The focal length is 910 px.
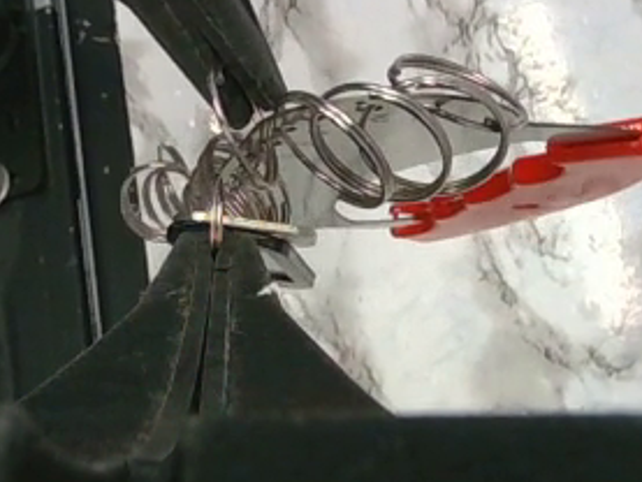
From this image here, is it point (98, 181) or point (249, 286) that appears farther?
point (98, 181)

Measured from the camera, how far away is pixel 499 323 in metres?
0.425

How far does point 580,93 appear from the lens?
43.2cm

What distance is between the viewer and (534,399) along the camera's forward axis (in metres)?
0.417

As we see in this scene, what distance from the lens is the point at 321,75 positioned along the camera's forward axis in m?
0.464

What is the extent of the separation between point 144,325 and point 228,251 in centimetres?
3.2

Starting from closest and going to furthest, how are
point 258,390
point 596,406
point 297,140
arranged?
point 258,390, point 297,140, point 596,406

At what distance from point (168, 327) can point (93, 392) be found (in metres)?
0.018

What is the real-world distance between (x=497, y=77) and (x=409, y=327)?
0.127 m

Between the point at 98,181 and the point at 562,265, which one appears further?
the point at 98,181

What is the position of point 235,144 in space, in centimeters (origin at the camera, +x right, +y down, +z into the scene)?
(-1.4, -1.6, 14.6)

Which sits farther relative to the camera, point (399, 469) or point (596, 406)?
point (596, 406)

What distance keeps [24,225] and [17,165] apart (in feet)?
0.110

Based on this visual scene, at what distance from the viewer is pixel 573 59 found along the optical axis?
436 millimetres

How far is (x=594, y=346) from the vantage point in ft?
1.360

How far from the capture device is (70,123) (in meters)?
0.497

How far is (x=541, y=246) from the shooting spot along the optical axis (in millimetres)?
426

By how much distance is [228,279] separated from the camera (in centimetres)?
11.9

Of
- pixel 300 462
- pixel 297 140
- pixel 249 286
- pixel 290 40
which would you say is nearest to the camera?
pixel 300 462

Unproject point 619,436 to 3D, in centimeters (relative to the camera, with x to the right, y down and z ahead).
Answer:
(1.1, 0.7, 3.5)

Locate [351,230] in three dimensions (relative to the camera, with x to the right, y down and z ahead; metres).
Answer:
(0.014, -0.006, 0.447)

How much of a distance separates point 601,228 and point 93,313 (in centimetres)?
25.4

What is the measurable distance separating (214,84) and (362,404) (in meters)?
0.079
